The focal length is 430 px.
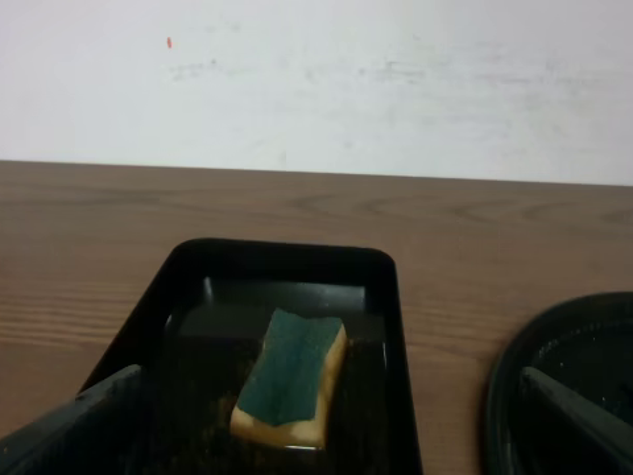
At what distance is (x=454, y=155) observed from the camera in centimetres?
58.3

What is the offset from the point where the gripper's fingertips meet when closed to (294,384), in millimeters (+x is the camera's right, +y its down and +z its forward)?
(-16, 56, 167)

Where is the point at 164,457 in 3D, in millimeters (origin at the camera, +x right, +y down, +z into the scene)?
(-87, 125, 246)

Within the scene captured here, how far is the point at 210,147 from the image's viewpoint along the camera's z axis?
59.4 cm

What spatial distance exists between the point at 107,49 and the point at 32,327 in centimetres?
36.3

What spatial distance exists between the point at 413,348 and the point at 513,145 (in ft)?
1.242

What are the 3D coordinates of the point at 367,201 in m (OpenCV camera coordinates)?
(0.064, -0.046, 0.538)

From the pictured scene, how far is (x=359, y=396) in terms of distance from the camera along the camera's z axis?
11.21 inches

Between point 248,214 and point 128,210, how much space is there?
0.139 meters

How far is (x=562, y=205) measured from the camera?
54.0 centimetres

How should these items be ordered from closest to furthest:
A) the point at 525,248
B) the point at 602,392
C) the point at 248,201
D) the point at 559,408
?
1. the point at 559,408
2. the point at 602,392
3. the point at 525,248
4. the point at 248,201

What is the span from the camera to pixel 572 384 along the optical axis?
0.293 metres

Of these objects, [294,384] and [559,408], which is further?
[294,384]

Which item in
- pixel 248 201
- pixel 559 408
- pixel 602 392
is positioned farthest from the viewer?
pixel 248 201

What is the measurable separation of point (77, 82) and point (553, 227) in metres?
0.617

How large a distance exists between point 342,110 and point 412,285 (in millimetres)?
273

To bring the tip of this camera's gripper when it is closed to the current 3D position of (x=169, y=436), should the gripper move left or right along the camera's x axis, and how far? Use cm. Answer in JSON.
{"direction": "left", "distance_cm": 9.0}

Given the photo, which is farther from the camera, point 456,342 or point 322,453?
point 456,342

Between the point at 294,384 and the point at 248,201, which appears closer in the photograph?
the point at 294,384

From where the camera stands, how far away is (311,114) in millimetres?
562

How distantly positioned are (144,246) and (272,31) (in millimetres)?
292

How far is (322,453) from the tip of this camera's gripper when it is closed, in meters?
0.180

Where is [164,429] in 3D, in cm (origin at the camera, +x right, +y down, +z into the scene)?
(-9.2, 11.6, 26.1)

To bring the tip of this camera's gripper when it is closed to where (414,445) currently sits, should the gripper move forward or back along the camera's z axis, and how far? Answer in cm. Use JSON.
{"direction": "forward", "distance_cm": 13.5}

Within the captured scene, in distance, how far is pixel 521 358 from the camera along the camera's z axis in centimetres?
30.1

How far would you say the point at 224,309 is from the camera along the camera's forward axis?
35.5cm

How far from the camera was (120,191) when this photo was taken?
543mm
